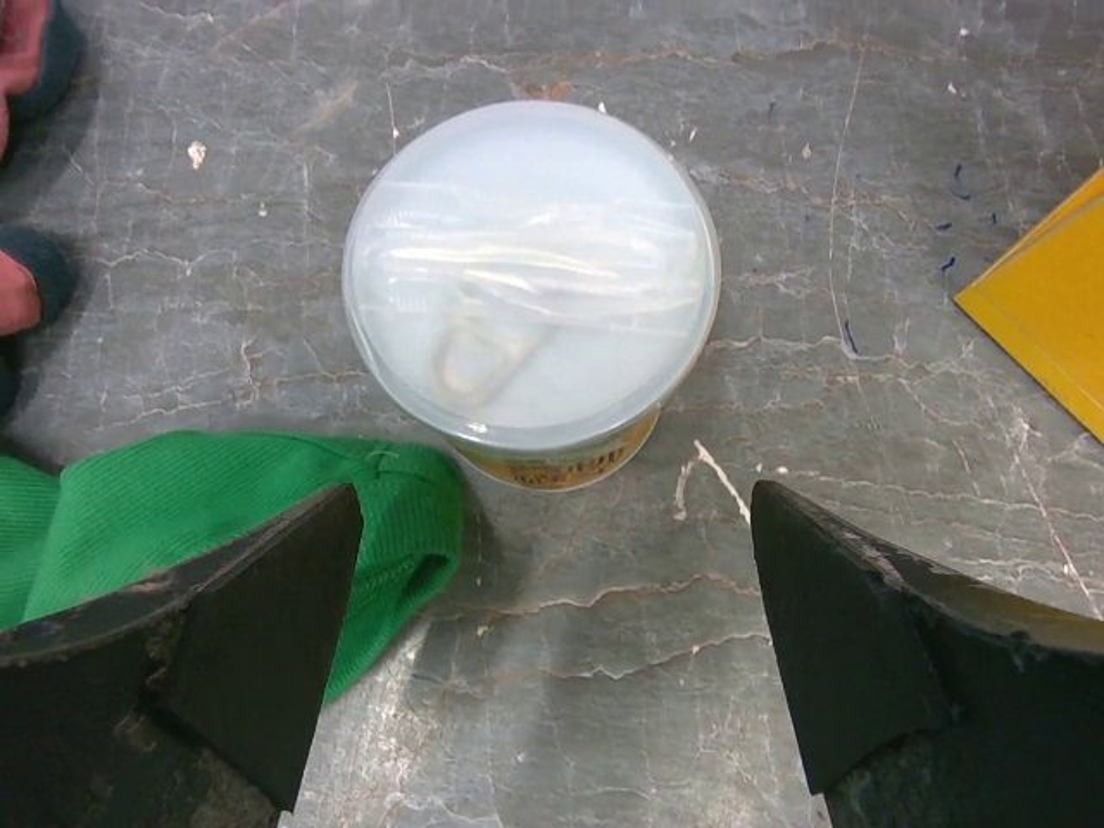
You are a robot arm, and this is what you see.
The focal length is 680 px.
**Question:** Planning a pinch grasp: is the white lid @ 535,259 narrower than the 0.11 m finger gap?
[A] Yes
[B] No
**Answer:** [A] Yes

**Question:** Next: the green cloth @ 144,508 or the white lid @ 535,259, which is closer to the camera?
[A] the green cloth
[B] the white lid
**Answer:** [B] the white lid

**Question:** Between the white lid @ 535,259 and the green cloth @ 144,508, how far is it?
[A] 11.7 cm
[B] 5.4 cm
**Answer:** [A] 11.7 cm

